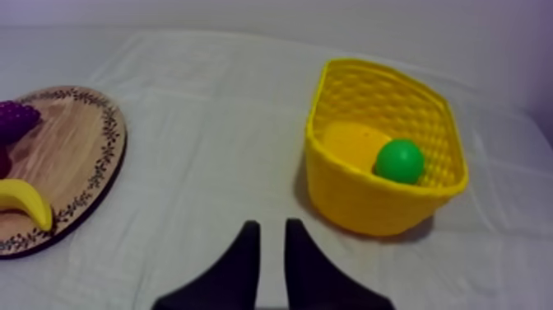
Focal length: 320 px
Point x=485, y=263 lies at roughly 34.1 cm from the camera.
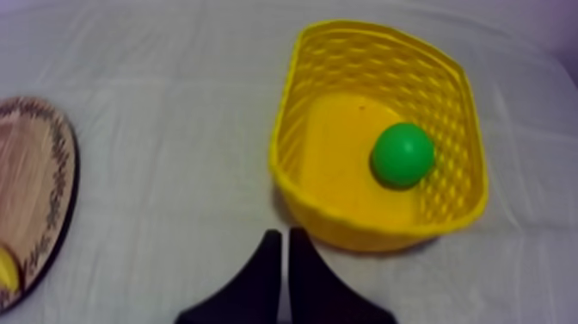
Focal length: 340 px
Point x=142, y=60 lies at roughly 39.2 cm from the camera.
